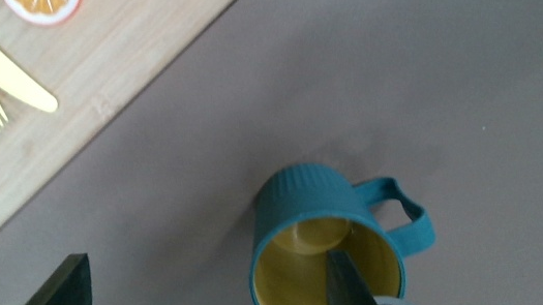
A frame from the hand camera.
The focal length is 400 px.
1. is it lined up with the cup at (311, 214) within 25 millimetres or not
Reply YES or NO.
NO
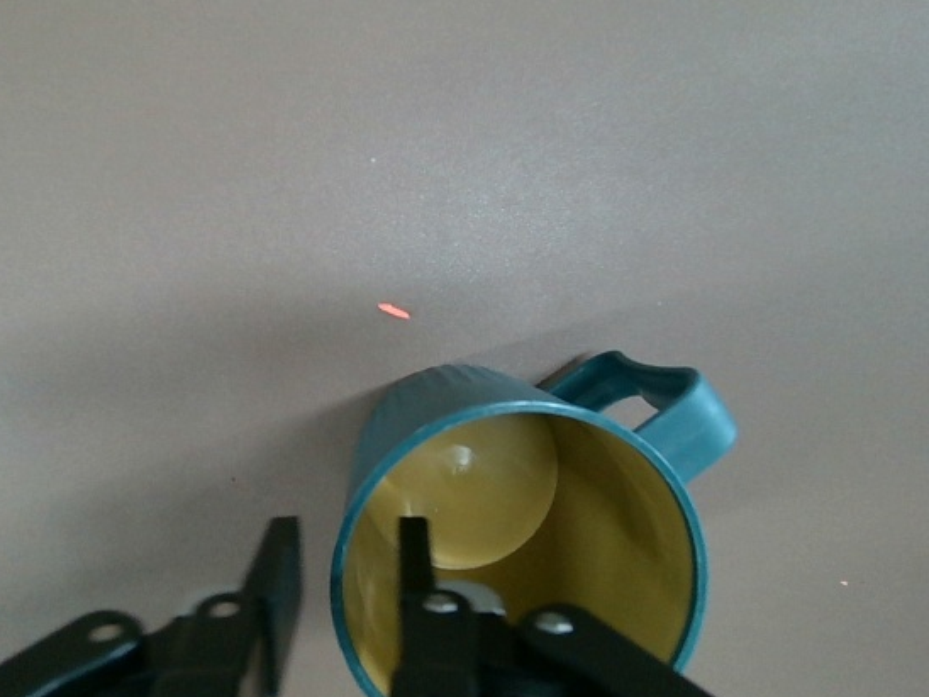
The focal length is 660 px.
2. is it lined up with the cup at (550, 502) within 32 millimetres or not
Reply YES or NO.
NO
